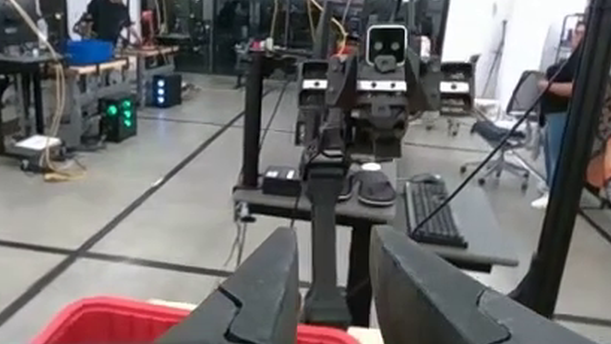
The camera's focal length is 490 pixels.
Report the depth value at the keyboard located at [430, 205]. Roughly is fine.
roughly 163 centimetres

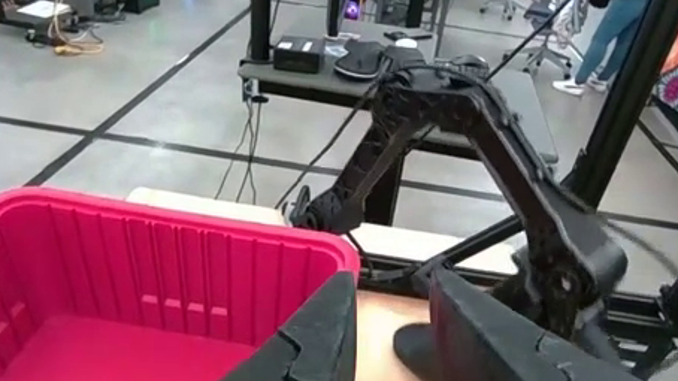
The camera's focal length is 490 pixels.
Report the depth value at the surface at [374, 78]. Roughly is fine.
roughly 121 centimetres

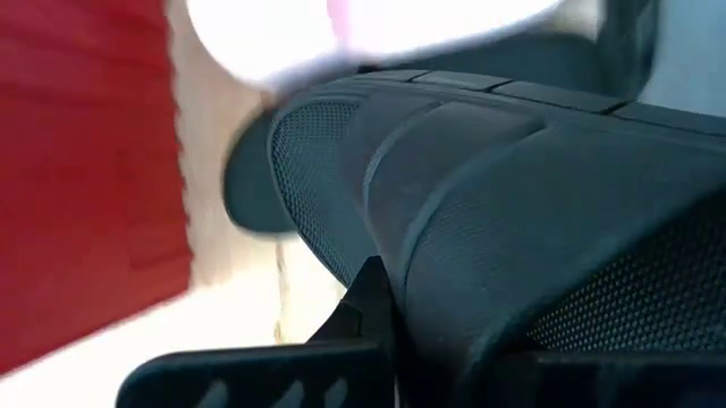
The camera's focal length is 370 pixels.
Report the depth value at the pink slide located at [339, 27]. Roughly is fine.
roughly 23 centimetres

